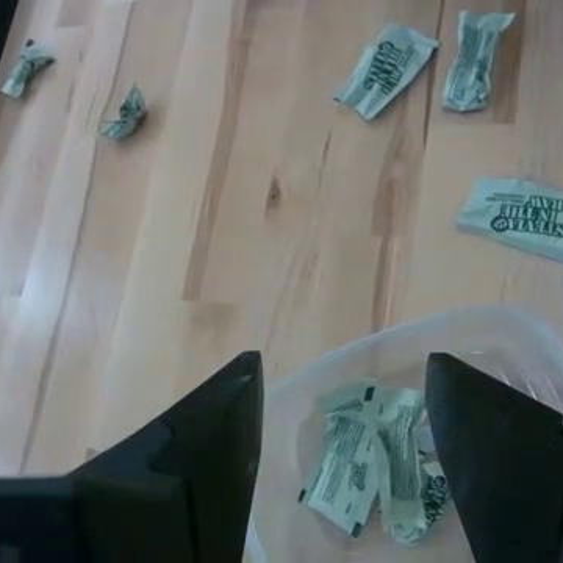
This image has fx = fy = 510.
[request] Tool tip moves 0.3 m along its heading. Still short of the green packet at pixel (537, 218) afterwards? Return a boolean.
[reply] False
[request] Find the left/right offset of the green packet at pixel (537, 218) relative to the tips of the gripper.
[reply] Just about 10.0 cm right.
